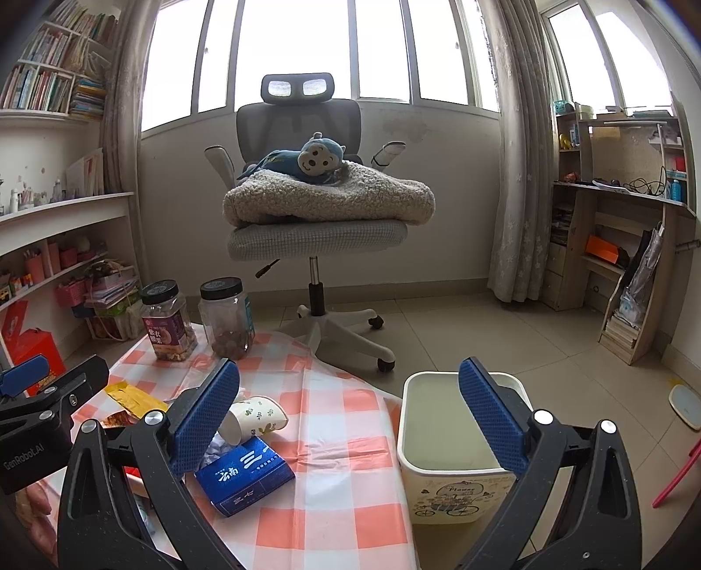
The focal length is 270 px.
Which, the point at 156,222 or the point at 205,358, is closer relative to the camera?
the point at 205,358

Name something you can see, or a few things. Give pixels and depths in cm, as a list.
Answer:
- table [334, 504]: 23.9 cm
- white bin [455, 477]: 26.2 cm

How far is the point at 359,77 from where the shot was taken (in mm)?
1134

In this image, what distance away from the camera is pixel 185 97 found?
1.03 meters

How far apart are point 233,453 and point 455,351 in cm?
90.5

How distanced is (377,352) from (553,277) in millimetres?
1139

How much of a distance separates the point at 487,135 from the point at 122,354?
7.403 ft

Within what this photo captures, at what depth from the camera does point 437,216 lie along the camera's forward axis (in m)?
1.38

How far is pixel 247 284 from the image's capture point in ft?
4.56

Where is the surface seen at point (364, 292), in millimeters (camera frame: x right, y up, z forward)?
(76, -30, 1466)

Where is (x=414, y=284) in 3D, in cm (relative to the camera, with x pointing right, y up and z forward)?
(35.2, 1.3, 147.5)

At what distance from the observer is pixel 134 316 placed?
105.8 centimetres

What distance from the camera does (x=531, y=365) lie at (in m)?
0.83

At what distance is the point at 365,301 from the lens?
147.5 centimetres

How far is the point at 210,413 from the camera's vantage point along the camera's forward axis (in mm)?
81

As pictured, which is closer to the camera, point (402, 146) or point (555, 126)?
point (402, 146)

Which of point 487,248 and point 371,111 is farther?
point 487,248

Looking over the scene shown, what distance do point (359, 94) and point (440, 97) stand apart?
45.4 centimetres
